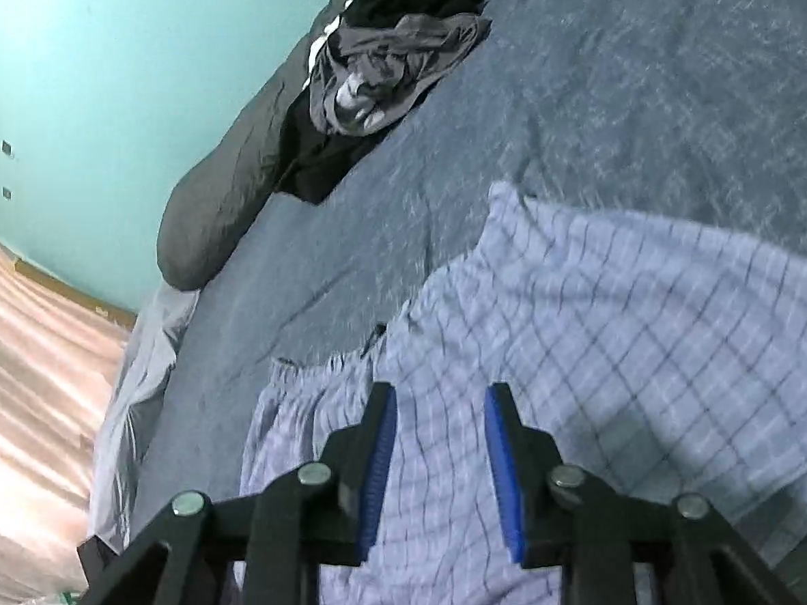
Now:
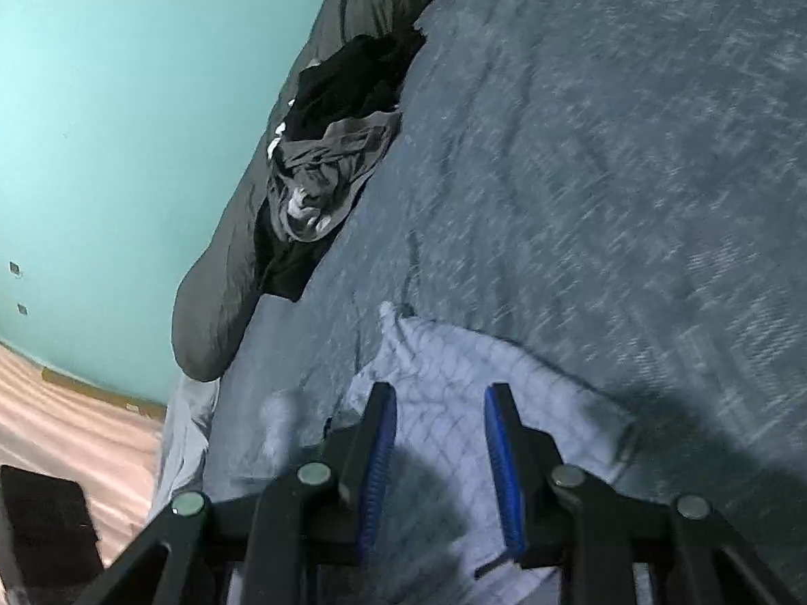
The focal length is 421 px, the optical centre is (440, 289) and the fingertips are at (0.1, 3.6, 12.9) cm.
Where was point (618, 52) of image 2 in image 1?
out of view
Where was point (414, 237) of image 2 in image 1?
[535, 122]
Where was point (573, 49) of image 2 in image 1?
out of view
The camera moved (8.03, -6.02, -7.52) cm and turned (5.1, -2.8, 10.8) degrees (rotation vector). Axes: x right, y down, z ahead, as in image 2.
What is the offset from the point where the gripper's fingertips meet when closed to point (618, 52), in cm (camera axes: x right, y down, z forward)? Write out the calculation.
In image 1: out of view, so can't triangulate
Depth ≈ 20.7 cm
Right of the camera ≈ 10.7 cm
Down from the camera ≈ -14.3 cm
Offset = (right, down, depth) − fingertips = (10.7, -14.3, 20.7) − (0.1, 3.6, 12.9) = (10.6, -17.9, 7.8) cm
Between the fingers? no
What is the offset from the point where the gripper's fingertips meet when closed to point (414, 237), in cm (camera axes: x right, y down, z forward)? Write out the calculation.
In image 1: (535, 122)
Lens distortion: small
Corrected for the turn = (535, 122) rotated by (-5.1, 2.8, -10.8) degrees = (524, 146)
Parallax in x = 524 − 414 = 110 px
Pixels from centre = 524 − 440 = 84 px
Depth = (focal length × move right − pixels from centre × move ahead) / parallax = (421 × 8.03 − 84 × (-7.52)) / 110 = (3380.63 − (-631.68)) / 110 = 4012.31 / 110 = 36.5 cm
Right of the camera = (x − centre x) × depth / focal length = (414 − 440) × 36.5 / 421 = -2.3 cm
Down from the camera = (y − centre y) × depth / focal length = (237 − 289) × 36.5 / 421 = -4.5 cm
Offset = (right, down, depth) − fingertips = (-2.3, -4.5, 36.5) − (0.1, 3.6, 12.9) = (-2.4, -8.1, 23.6) cm
Between the fingers? no
